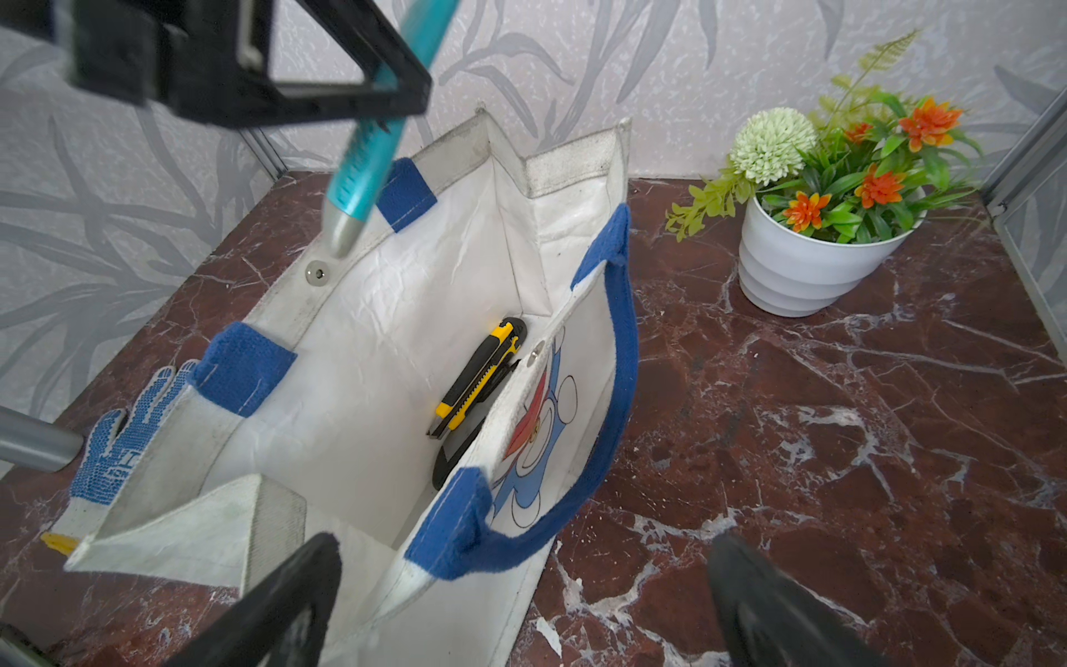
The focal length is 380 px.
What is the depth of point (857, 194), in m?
0.29
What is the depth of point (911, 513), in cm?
29.7
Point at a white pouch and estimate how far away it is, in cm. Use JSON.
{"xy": [290, 450], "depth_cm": 22.1}
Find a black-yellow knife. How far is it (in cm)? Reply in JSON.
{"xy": [502, 343], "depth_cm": 41.1}
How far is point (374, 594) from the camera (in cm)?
15.0
